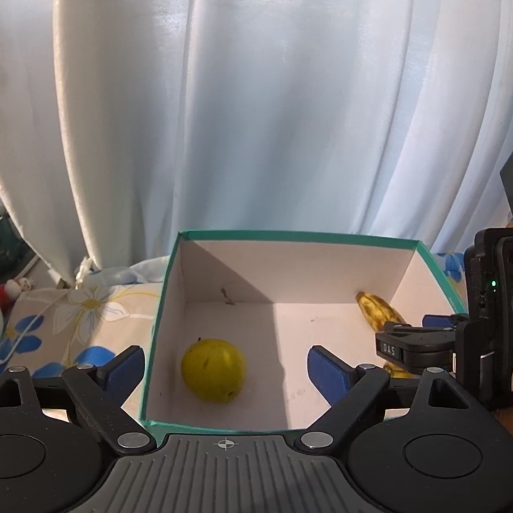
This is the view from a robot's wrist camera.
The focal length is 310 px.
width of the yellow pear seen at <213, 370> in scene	0.061 m.
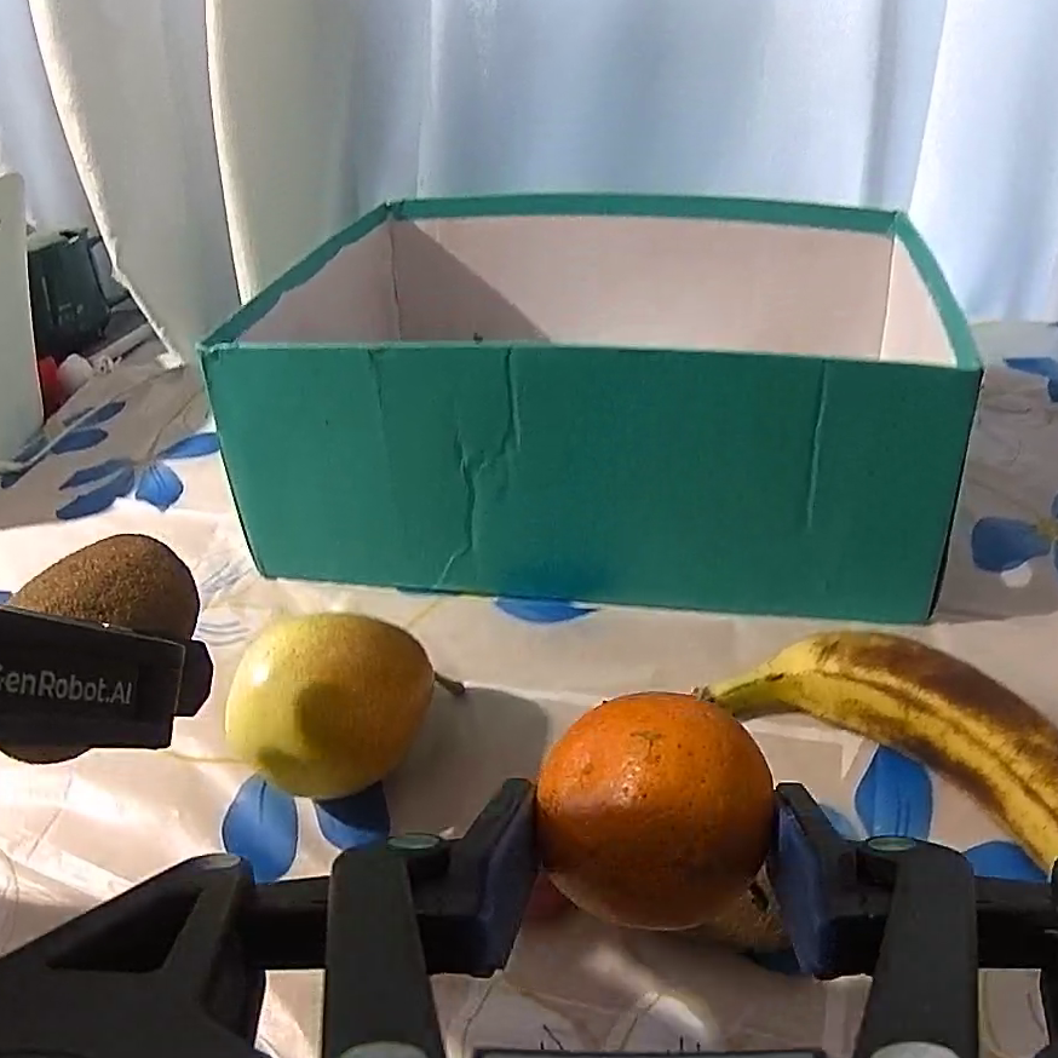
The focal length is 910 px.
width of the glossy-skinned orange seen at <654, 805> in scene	0.034 m.
